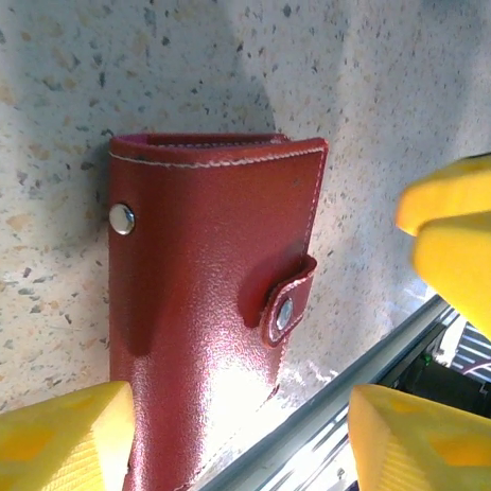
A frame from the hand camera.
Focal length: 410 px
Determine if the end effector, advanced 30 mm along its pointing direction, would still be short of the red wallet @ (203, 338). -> no
